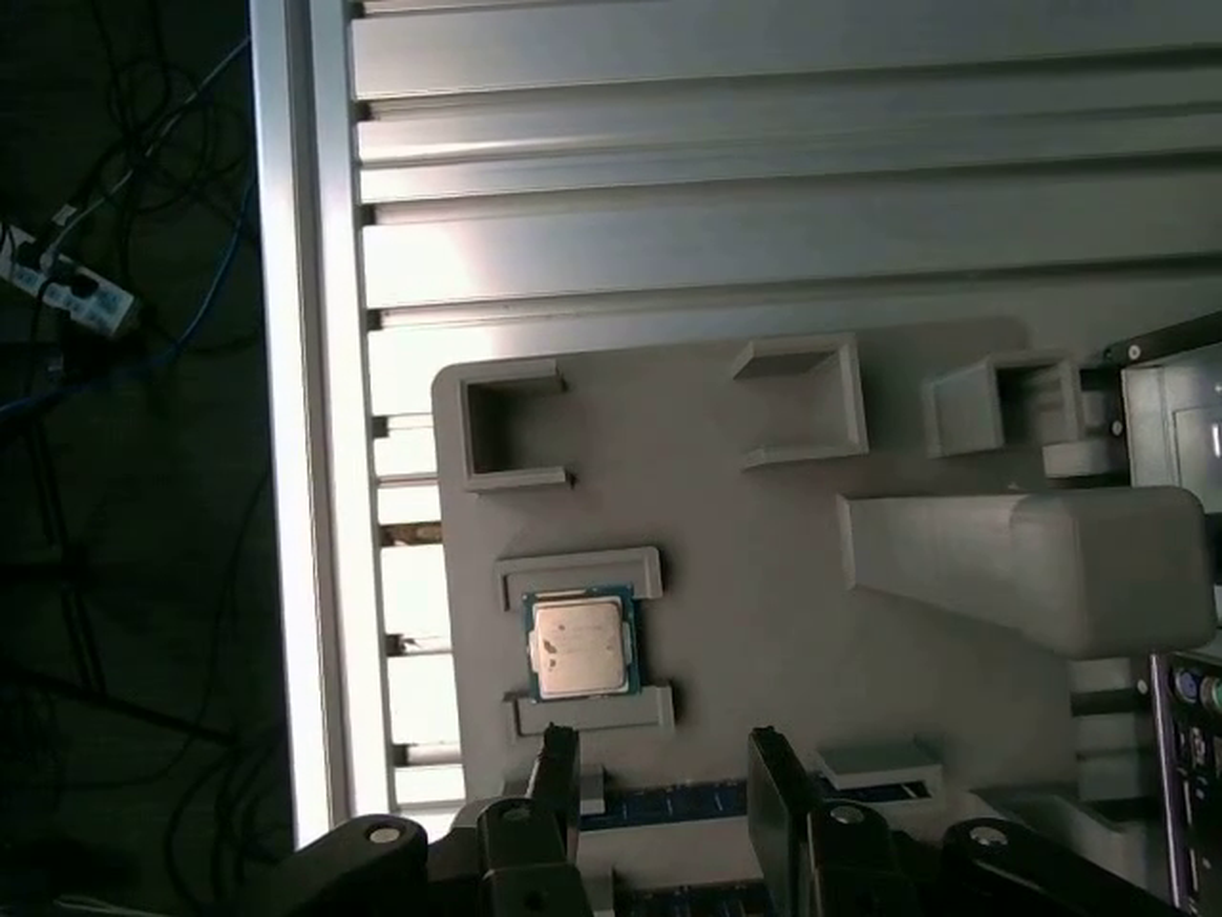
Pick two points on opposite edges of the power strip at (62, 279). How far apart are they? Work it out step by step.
Actual span ≈ 7.7 cm
Opposite edges: (48, 305), (74, 261)
Span in the image = √((74 - 48)² + (305 - 261)²) = 51 px
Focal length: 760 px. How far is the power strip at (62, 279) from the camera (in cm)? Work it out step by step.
Distance = focal length × actual span / span in the image = 760 × 7.7 / 51 = 114.7 cm
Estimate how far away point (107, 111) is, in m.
1.139
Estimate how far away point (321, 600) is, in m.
0.275
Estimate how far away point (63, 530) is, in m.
1.114
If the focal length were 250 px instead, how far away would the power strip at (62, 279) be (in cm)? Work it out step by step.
Distance = focal length × actual span / span in the image = 250 × 7.7 / 51 = 37.7 cm
